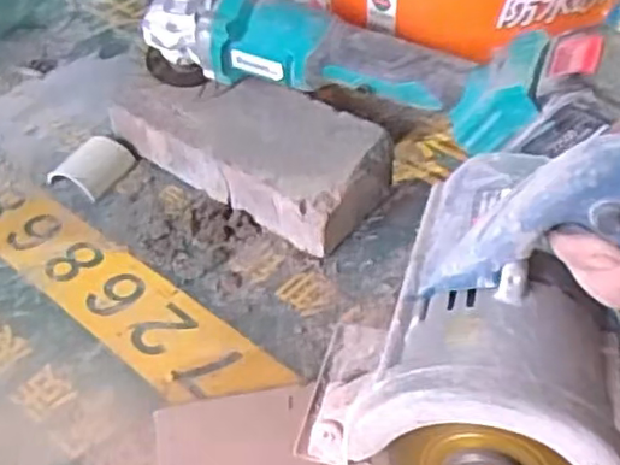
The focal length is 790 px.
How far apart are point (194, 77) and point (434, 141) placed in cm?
20.3

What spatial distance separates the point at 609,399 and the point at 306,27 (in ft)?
1.091

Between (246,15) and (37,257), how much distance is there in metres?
0.231

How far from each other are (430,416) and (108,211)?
1.181 feet

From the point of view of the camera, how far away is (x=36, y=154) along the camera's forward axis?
2.149 feet

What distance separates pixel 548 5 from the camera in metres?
0.612

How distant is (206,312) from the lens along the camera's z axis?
1.741ft

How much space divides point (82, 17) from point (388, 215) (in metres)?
0.418

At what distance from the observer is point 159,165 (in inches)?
24.90

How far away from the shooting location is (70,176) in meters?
0.605

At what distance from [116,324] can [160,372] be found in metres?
0.050

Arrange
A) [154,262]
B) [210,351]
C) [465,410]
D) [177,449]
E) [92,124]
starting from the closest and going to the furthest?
[465,410]
[177,449]
[210,351]
[154,262]
[92,124]

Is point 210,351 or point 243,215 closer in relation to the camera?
point 210,351

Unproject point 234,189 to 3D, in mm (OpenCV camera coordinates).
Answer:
(-56, -32, 581)

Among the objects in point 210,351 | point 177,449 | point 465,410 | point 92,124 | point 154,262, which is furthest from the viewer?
point 92,124

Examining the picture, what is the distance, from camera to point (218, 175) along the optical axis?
57.9cm

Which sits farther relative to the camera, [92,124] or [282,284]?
[92,124]

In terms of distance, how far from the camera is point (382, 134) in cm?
58.9

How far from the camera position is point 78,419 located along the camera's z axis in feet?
1.562

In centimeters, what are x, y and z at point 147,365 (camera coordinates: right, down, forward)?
(-10.4, 8.5, 49.9)

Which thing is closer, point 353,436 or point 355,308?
point 353,436

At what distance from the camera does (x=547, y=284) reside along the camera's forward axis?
357 mm

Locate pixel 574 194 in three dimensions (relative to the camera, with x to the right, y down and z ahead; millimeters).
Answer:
(104, -15, 316)
